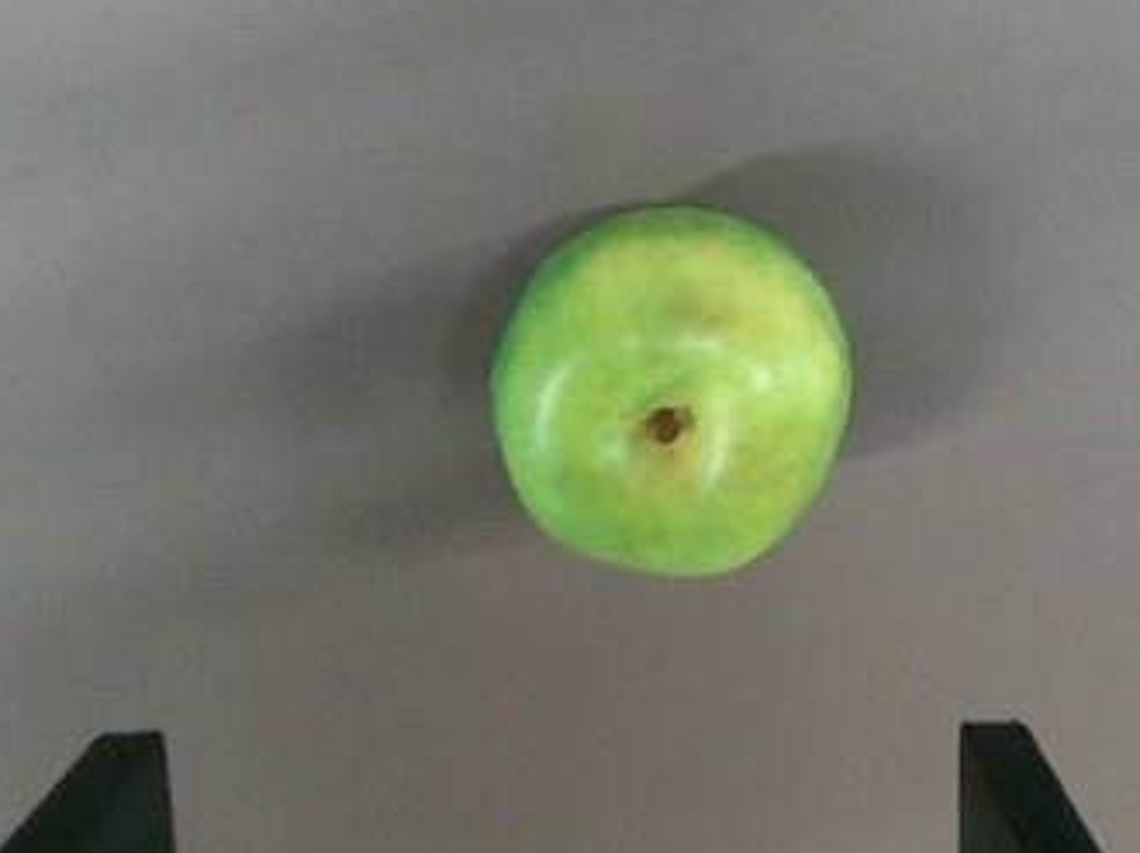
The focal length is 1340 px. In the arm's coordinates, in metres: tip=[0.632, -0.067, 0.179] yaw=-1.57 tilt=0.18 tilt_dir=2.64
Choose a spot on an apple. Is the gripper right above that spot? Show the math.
Apple: at (668, 385)
Spot straight below the gripper: (647, 388)
Error right in the picture ≈ 0.004 m
Error up in the picture ≈ 0.000 m
Picture right, in the arm's axes = (cos(yaw), sin(yaw)) = (cos(-1.57), sin(-1.57)) = (0.001, -1.000)
Picture up, in the arm's axes = (-sin(yaw), cos(yaw)) = (1.000, 0.001)
Move = error right × picture right + error up × picture up = 0.004 × (0.001, -1.000) + 0.000 × (1.000, 0.001) = (0.000, -0.004) m
New position = tip + move = (0.632, -0.067) + (0.000, -0.004) = (0.632, -0.071) m
Length of the move = √(0.000² + (-0.004)²) = 0.004 m
Lined up (within 0.02 m)? 0.004 < 0.02, so yes
